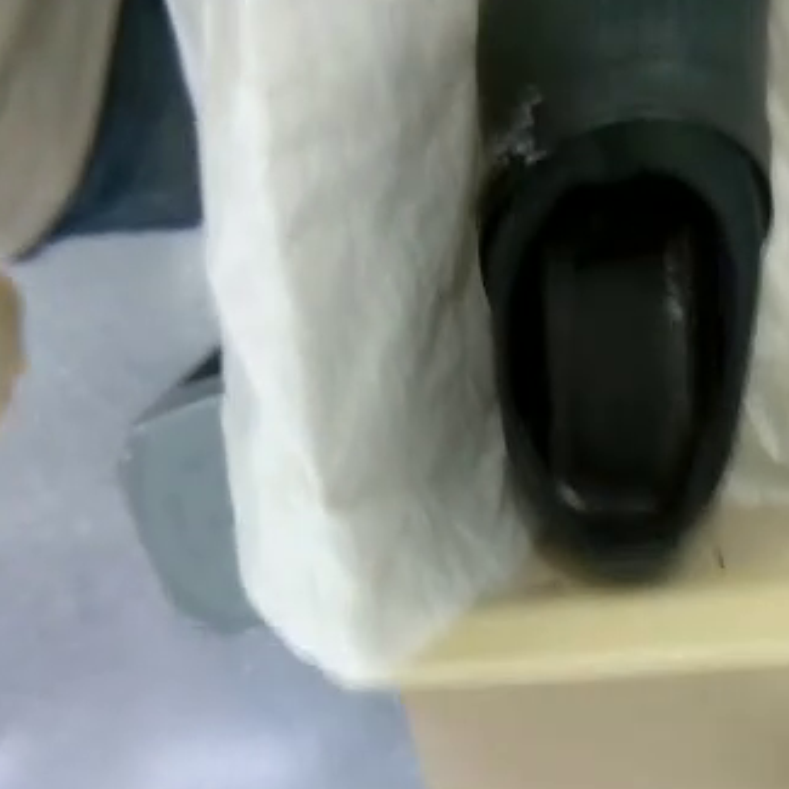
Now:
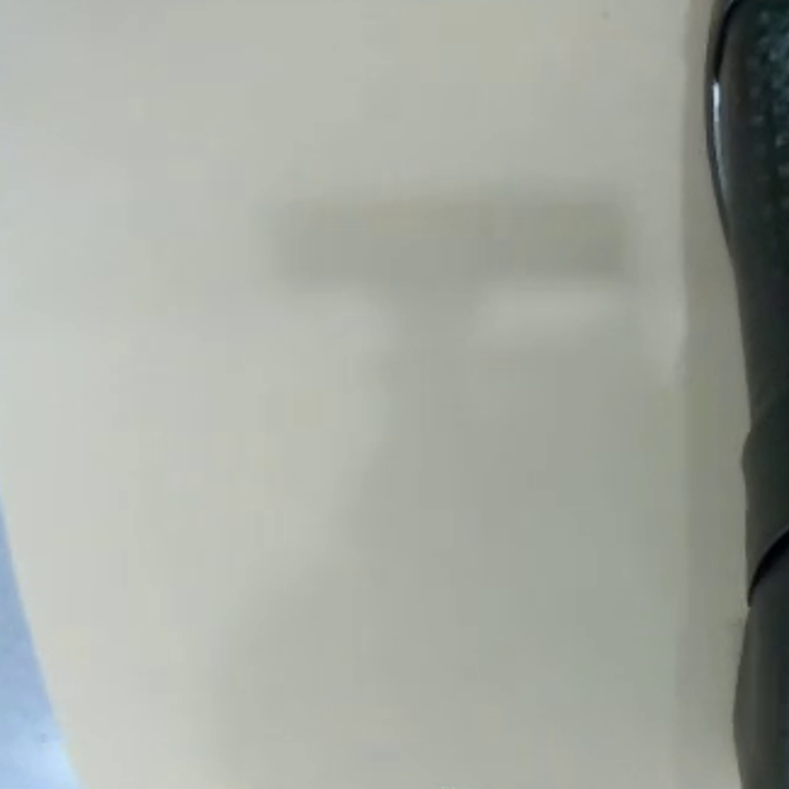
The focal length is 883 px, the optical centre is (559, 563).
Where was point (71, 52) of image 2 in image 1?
[487, 685]
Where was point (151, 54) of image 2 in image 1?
[543, 693]
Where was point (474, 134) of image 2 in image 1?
[727, 735]
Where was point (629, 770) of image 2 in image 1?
out of view
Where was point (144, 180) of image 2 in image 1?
[544, 753]
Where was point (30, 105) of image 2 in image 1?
[461, 709]
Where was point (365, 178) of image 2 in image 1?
[671, 756]
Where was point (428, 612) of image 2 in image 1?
out of view
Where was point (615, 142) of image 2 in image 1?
out of view
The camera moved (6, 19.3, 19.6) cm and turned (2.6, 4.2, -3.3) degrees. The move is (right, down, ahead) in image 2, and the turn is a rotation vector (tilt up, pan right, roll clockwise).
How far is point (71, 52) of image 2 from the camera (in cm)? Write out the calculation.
Match in image 1: (487, 685)
Lens distortion: too large to triangulate
Depth: about 16.9 cm
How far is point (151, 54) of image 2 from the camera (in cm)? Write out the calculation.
Match in image 1: (543, 693)
Lens distortion: too large to triangulate
Depth: about 17.1 cm
